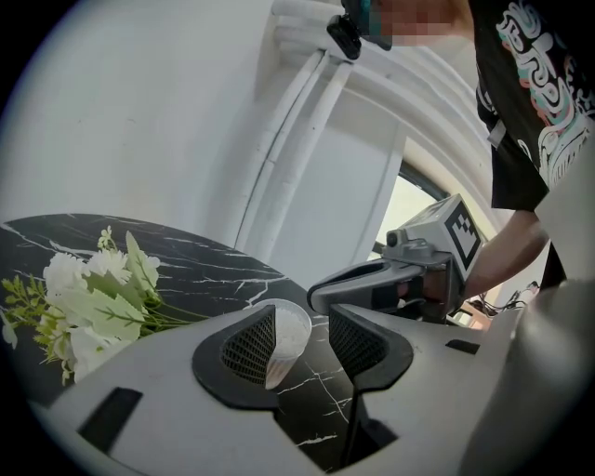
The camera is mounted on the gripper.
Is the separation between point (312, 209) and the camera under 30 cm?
nope
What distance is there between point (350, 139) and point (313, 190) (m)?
around 0.430 m
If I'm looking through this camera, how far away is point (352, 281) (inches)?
around 4.8 in
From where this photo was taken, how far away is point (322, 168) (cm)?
around 80.3 cm
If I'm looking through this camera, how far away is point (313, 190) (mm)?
around 822 mm
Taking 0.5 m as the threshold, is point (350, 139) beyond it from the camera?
yep
